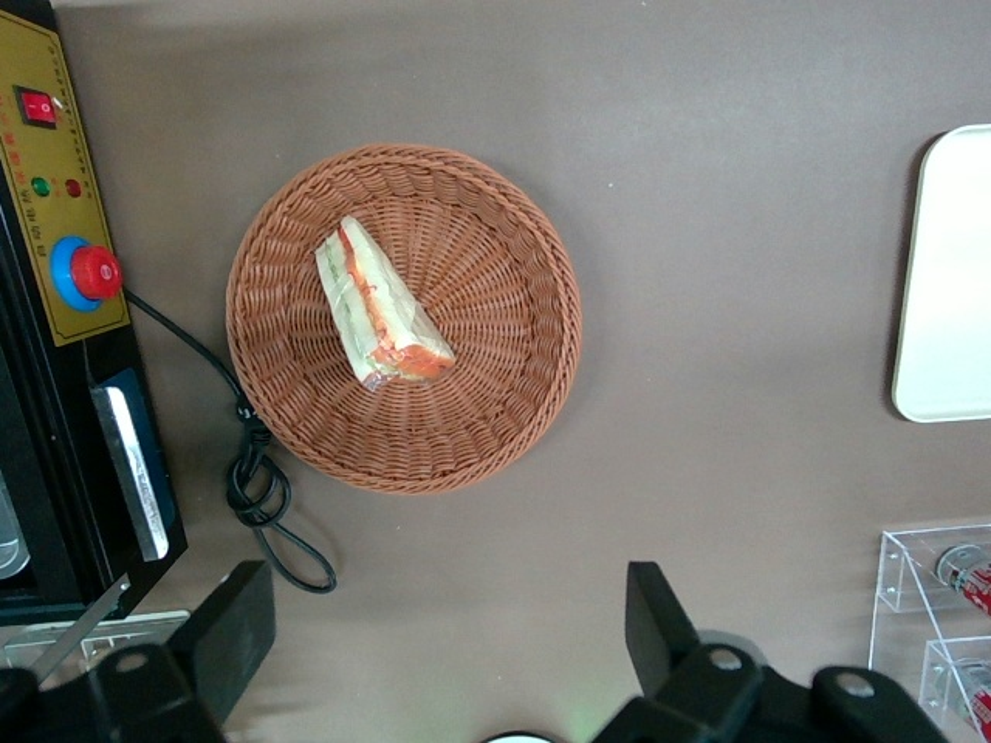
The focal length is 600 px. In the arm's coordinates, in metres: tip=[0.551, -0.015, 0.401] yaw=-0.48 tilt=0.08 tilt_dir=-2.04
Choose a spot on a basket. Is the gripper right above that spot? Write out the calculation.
Basket: pixel (502, 333)
Spot straight below the gripper: (482, 332)
Offset right in the picture ≈ 0.017 m
Offset up in the picture ≈ -0.001 m
Picture right, in the arm's axes = (cos(yaw), sin(yaw)) = (cos(-0.48), sin(-0.48)) = (0.887, -0.462)
Picture up, in the arm's axes = (-sin(yaw), cos(yaw)) = (0.462, 0.887)
Move = offset right * picture right + offset up * picture up = 0.017 * (0.887, -0.462) + (-0.001) * (0.462, 0.887) = (0.015, -0.009) m
Goal = tip + move = (0.551, -0.015) + (0.015, -0.009) = (0.566, -0.024) m
Length of the move = sqrt(0.015^2 + (-0.009)^2) = 0.017 m
Lined up (within 0.02 m)? 0.017 < 0.02, so yes
